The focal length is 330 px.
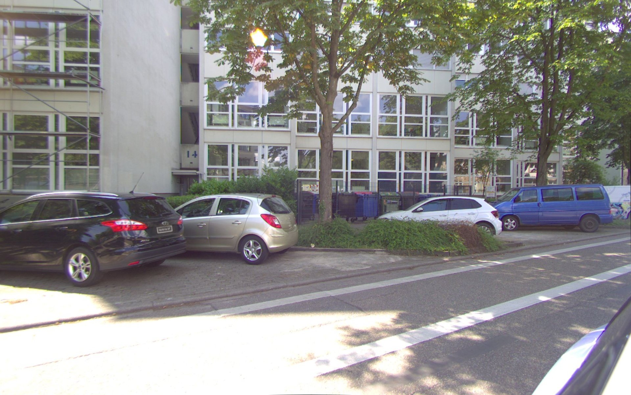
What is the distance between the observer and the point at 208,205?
8.01 m

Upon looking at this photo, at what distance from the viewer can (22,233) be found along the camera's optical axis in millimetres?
5509

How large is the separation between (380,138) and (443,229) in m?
14.0

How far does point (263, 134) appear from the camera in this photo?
64.3 feet

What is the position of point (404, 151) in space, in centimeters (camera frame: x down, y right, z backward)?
(-332, 762, -2658)

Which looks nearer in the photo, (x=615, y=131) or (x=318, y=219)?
(x=318, y=219)

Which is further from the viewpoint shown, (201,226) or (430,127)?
(430,127)

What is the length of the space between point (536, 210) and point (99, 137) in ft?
57.7

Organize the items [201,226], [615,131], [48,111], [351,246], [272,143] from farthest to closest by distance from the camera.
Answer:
1. [615,131]
2. [272,143]
3. [48,111]
4. [351,246]
5. [201,226]

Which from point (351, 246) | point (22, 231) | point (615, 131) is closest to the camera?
point (22, 231)

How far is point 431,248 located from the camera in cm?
800

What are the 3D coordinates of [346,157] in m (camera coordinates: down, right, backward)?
(-2.34, 2.34, -21.79)

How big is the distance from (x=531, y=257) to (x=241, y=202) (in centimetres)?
688

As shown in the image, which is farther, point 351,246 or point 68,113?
point 68,113

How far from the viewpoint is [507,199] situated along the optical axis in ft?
46.0

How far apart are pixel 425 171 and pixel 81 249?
2059 cm

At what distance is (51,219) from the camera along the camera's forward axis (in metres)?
5.41

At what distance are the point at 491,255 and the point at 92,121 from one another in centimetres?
1578

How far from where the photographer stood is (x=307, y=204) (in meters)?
15.9

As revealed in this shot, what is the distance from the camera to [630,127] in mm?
20467

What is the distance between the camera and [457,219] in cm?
1032

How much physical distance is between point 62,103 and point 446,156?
22690 millimetres

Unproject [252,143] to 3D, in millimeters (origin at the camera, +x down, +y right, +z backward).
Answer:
(-2904, -3518, -19666)
